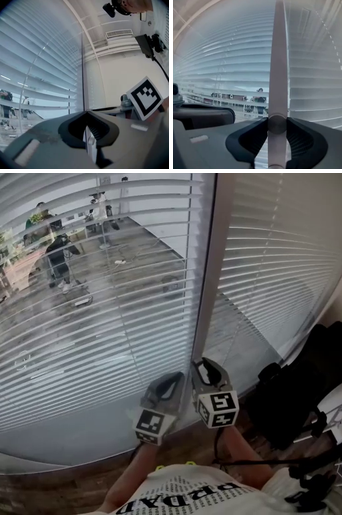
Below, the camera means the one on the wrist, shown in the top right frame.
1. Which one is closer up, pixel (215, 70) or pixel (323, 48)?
pixel (323, 48)
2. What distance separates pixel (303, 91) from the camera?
5.4 in
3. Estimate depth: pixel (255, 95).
6.8 in
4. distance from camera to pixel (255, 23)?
9.1 in
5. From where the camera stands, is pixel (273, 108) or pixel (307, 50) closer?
pixel (273, 108)
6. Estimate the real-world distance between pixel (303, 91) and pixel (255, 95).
4.5 in
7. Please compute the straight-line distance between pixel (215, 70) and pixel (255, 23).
9.1 in
